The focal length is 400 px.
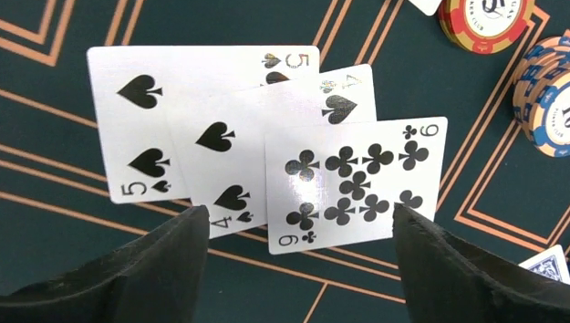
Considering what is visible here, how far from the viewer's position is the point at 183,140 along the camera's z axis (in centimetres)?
16.5

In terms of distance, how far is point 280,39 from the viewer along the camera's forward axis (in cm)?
15.9

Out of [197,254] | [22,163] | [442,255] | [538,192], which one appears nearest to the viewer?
[442,255]

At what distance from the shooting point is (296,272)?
7.86 inches

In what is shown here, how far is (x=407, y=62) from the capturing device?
0.172 m

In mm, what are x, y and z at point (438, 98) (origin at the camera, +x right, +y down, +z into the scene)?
(72, -29, 182)

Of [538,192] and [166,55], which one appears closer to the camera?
[166,55]

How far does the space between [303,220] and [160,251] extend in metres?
0.098

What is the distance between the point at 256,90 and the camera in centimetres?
16.4

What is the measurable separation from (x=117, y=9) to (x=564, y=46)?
0.638 feet

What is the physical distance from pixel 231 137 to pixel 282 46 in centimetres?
4.3

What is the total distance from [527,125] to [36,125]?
7.95 inches

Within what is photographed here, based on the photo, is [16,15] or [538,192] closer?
[16,15]

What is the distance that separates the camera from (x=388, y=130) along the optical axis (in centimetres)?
18.2

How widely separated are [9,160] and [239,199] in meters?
0.090

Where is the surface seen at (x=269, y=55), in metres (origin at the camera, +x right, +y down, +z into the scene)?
(-0.006, -0.042, 0.160)

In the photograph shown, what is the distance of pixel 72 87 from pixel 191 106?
43 mm

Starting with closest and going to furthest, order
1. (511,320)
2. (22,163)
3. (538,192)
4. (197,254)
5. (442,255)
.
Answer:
(511,320) → (442,255) → (197,254) → (22,163) → (538,192)

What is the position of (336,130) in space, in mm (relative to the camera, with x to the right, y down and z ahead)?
(23, -14, 176)

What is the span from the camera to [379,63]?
170mm

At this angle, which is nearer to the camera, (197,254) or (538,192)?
(197,254)

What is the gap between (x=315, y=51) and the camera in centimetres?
16.3

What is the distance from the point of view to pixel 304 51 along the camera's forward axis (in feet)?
0.531
